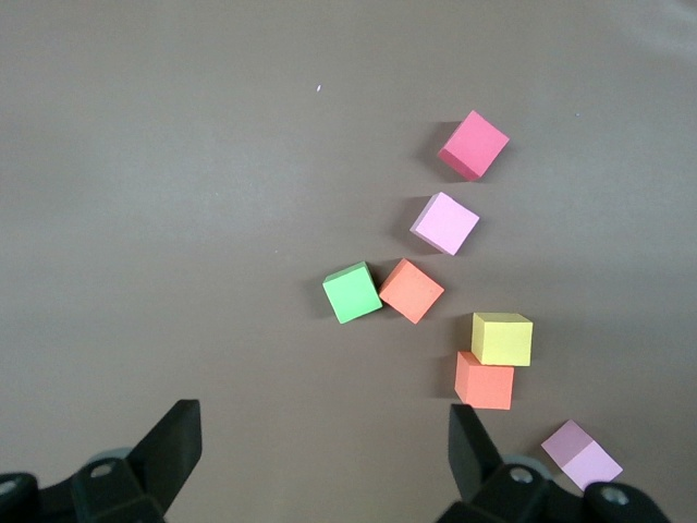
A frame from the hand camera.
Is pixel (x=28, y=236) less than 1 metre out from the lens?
yes

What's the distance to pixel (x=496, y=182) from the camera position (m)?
0.595 metres

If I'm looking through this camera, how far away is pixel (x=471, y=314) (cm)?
61.5 centimetres

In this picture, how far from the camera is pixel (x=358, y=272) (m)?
0.553 metres

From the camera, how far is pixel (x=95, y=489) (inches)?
3.8 inches

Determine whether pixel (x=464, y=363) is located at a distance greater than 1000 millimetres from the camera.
no

